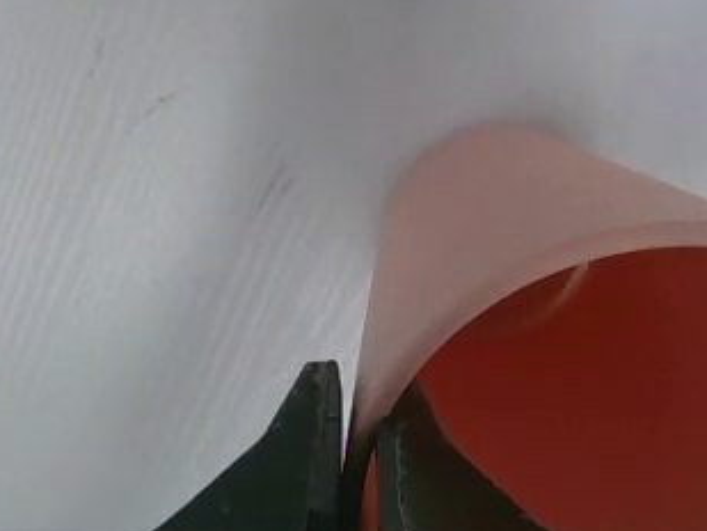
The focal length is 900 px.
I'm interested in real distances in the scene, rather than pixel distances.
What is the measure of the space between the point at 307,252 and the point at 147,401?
0.064 m

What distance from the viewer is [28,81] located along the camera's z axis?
23.1cm

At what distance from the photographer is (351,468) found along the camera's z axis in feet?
0.357

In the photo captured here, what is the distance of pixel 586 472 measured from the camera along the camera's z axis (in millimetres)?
185

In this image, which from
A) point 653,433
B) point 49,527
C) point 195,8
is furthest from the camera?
point 49,527

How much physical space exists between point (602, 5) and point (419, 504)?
17.4cm

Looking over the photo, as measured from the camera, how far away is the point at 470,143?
0.230 meters

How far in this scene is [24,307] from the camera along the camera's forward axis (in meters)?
0.248

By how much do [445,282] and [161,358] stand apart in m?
0.143

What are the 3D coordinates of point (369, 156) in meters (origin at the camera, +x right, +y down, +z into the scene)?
(0.004, -0.029, 0.236)

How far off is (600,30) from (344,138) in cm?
7.1

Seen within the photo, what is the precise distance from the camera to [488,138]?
0.229 m

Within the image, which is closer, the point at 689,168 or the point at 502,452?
the point at 502,452

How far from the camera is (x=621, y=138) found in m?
0.235

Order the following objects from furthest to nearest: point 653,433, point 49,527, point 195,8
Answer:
point 49,527 > point 195,8 > point 653,433

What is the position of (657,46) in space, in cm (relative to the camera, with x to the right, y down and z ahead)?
(7.8, -5.6, 22.9)

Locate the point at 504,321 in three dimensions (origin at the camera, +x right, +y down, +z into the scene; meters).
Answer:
(0.042, 0.016, 0.247)

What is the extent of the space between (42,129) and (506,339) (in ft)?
0.445

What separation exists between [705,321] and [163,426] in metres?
0.151

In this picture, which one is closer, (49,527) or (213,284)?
(213,284)

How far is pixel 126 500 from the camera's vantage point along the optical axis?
0.864 ft

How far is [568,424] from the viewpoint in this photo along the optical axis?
0.660 ft
